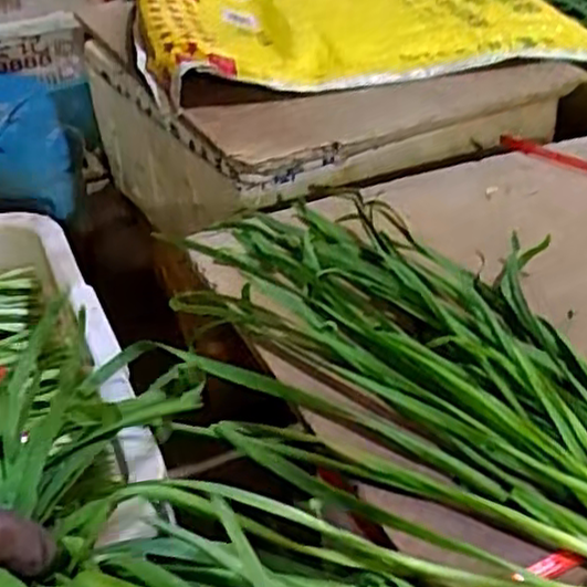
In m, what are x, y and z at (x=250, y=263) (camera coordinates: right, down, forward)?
(-0.039, -0.027, 0.720)

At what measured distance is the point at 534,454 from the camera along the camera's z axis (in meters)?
0.50

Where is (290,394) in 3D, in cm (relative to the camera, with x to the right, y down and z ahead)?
(-0.2, 7.2, 57.1)

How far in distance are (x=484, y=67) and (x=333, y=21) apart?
0.22m

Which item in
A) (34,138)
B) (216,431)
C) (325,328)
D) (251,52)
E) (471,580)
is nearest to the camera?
(471,580)

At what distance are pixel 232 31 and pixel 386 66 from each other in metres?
0.25

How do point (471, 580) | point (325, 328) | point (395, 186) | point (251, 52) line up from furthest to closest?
point (251, 52)
point (395, 186)
point (325, 328)
point (471, 580)

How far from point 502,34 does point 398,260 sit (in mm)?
534

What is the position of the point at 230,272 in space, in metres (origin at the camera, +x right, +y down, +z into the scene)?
(-0.057, -0.019, 0.716)

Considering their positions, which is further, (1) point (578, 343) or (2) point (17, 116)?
(2) point (17, 116)

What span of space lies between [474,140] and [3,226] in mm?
579

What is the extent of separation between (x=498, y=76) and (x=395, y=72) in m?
0.12

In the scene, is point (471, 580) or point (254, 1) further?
point (254, 1)

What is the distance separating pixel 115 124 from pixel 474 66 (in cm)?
52.2

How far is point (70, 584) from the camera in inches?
13.89

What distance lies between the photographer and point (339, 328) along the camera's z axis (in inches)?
23.98

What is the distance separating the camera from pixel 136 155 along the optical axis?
114.7 centimetres

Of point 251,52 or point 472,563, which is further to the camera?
point 251,52

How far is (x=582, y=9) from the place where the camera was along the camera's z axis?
125.8cm

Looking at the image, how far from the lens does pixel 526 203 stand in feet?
2.60

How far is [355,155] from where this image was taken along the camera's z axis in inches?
35.64

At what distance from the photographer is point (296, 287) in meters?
0.67

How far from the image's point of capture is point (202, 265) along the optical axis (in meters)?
0.73
